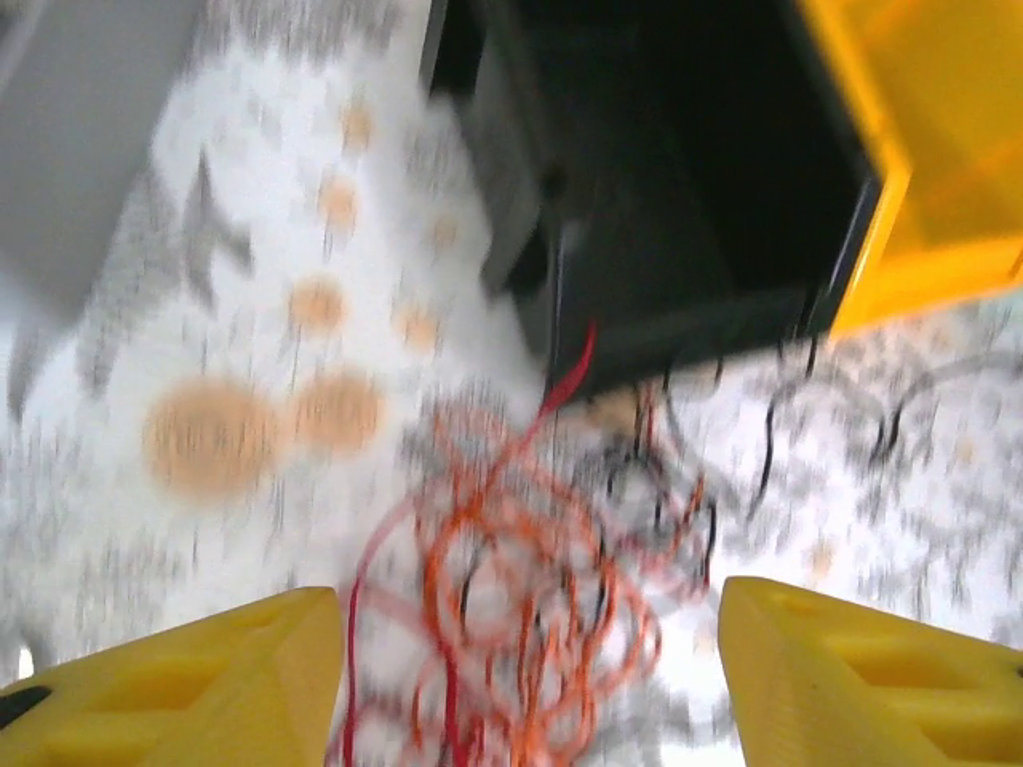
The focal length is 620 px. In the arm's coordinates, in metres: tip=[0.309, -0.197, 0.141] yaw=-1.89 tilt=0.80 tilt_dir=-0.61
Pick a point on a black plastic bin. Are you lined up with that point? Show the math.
Black plastic bin: at (676, 176)
Where the gripper would land if it went straight down: (423, 594)
Error right in the picture ≈ 0.104 m
Error up in the picture ≈ 0.175 m
Picture right, in the arm's axes = (cos(yaw), sin(yaw)) = (cos(-1.89), sin(-1.89)) = (-0.314, -0.949)
Picture up, in the arm's axes = (-sin(yaw), cos(yaw)) = (0.949, -0.314)
Move = error right · picture right + error up · picture up = 0.104 · (-0.314, -0.949) + 0.175 · (0.949, -0.314) = (0.133, -0.154) m
New position = tip + move = (0.309, -0.197) + (0.133, -0.154) = (0.442, -0.351) m
Distance to move = √(0.133² + (-0.154)²) = 0.203 m
Lined up (within 0.02 m)? 0.203 ≥ 0.02, so no
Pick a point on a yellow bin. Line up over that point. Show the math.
Yellow bin: at (924, 71)
Where the gripper would land if it went straight down: (423, 594)
Error right in the picture ≈ 0.220 m
Error up in the picture ≈ 0.230 m
Picture right, in the arm's axes = (cos(yaw), sin(yaw)) = (cos(-1.89), sin(-1.89)) = (-0.314, -0.949)
Picture up, in the arm's axes = (-sin(yaw), cos(yaw)) = (0.949, -0.314)
Move = error right · picture right + error up · picture up = 0.220 · (-0.314, -0.949) + 0.230 · (0.949, -0.314) = (0.149, -0.281) m
New position = tip + move = (0.309, -0.197) + (0.149, -0.281) = (0.458, -0.478) m
Distance to move = √(0.149² + (-0.281)²) = 0.318 m
Lined up before moving (within 0.02 m)? 0.318 ≥ 0.02, so no
